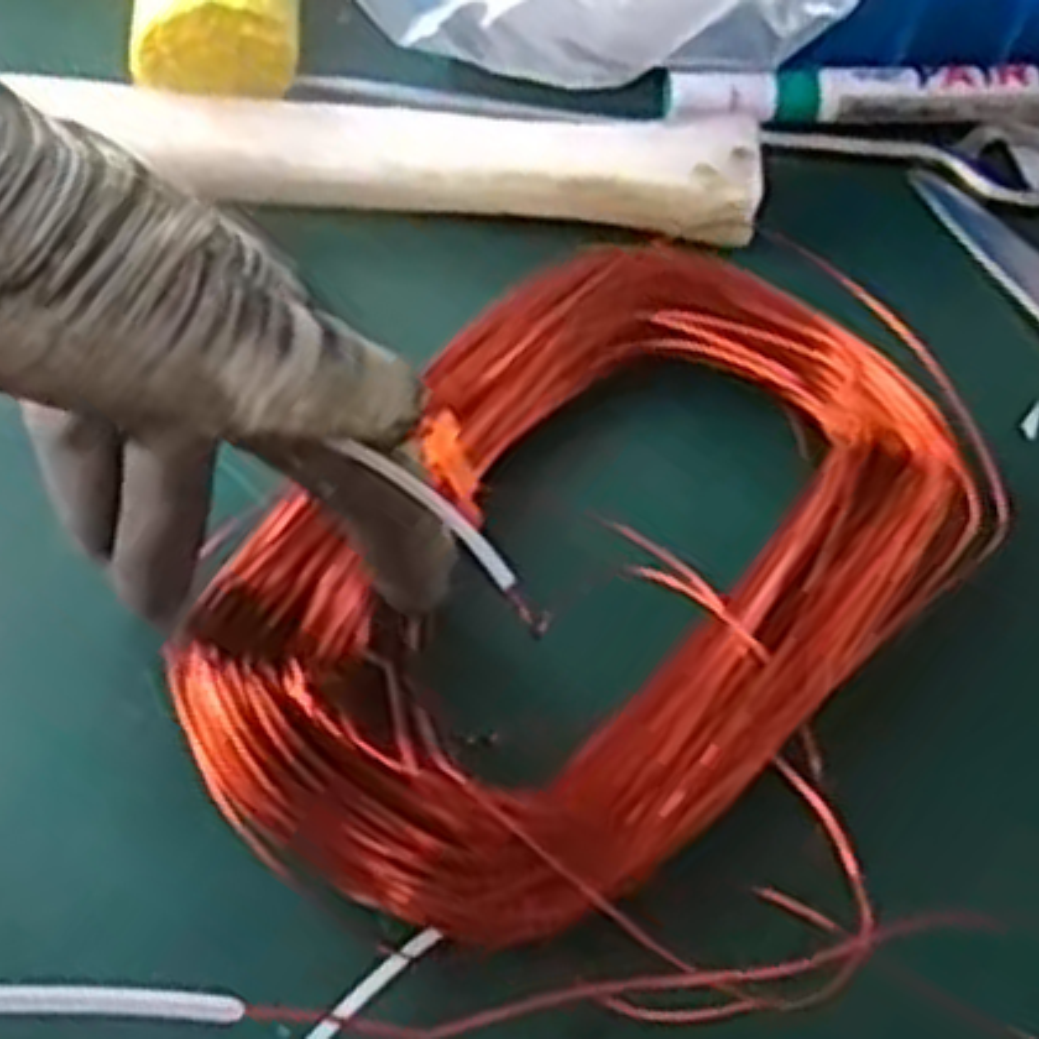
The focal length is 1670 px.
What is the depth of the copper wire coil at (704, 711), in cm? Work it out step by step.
Edges: (275, 867), (830, 317)
Physical size ≈ 17.1 cm
Size in the image = √((830 − 275)² + (867 − 317)²) = 781 px
Distance from the camera = focal length × physical size / size in the image = 1670 × 17.1 / 781 = 36.6 cm
